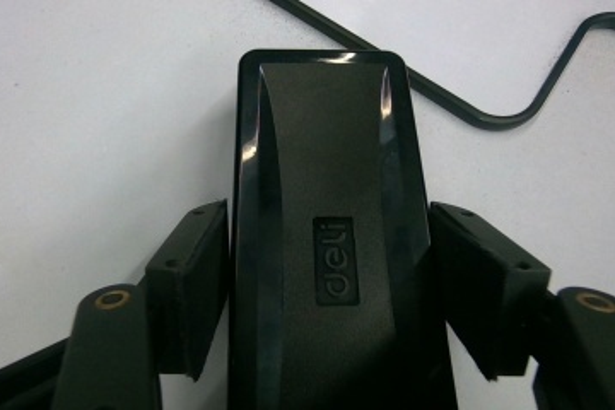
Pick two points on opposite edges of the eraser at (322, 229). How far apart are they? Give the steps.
Actual size ≈ 4.3 cm
Edges: (234, 229), (427, 229)
Apparent size = 427 - 234 = 193 px
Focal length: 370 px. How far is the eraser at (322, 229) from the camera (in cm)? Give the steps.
Depth = focal length × actual size / apparent size = 370 × 4.3 / 193 = 8.2 cm
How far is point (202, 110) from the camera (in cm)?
13.6
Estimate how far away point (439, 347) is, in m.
0.076
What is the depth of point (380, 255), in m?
0.081
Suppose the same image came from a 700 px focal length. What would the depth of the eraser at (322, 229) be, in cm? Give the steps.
Depth = focal length × actual size / apparent size = 700 × 4.3 / 193 = 15.6 cm
